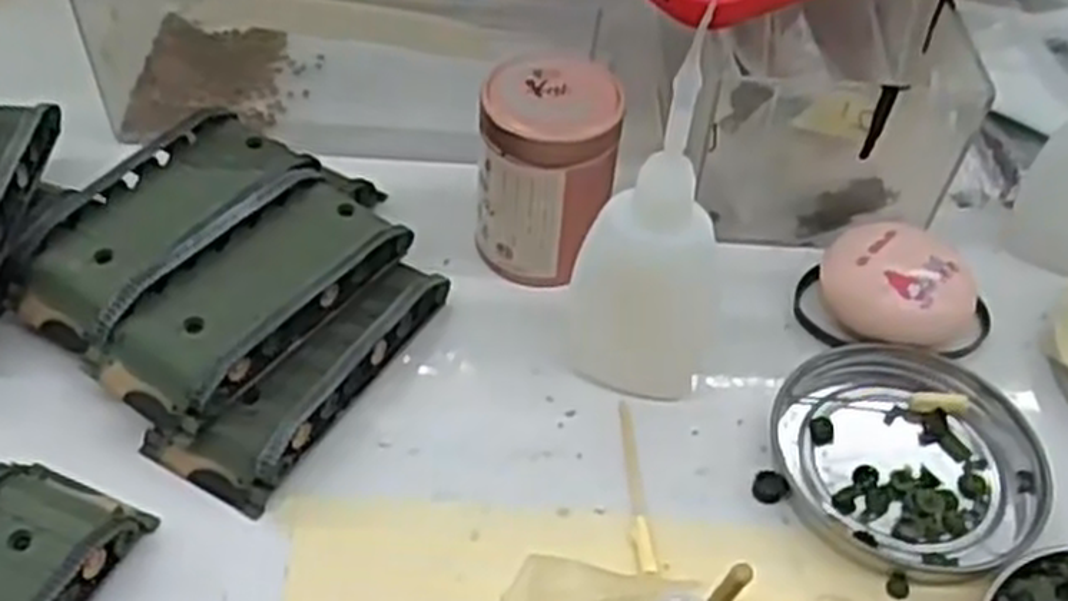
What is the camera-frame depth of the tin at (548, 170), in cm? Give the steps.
Edge pixels: (553, 55), (545, 286)
Real size across the line of sight ≈ 7.6 cm
Apparent size = √((553 − 545)² + (286 − 55)²) = 231 px
Focal length ≈ 1100 px
Distance = focal length × real size / apparent size = 1100 × 7.6 / 231 = 36.2 cm
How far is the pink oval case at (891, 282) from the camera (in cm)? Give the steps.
Edge pixels: (793, 297), (990, 317)
Real size across the line of sight ≈ 6.5 cm
Apparent size = √((990 − 793)² + (317 − 297)²) = 198 px
Distance = focal length × real size / apparent size = 1100 × 6.5 / 198 = 36.1 cm
